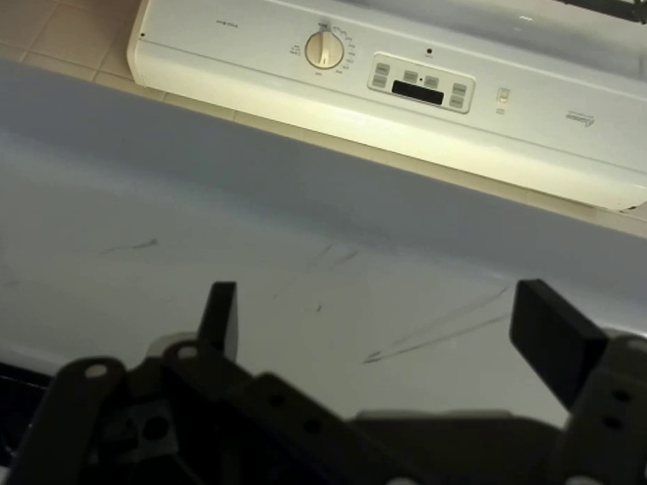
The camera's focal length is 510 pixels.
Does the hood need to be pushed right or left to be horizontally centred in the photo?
right
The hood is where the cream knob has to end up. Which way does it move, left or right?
left
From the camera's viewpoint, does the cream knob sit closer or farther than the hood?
farther
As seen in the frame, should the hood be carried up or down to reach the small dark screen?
up
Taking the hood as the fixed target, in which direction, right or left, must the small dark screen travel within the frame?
left
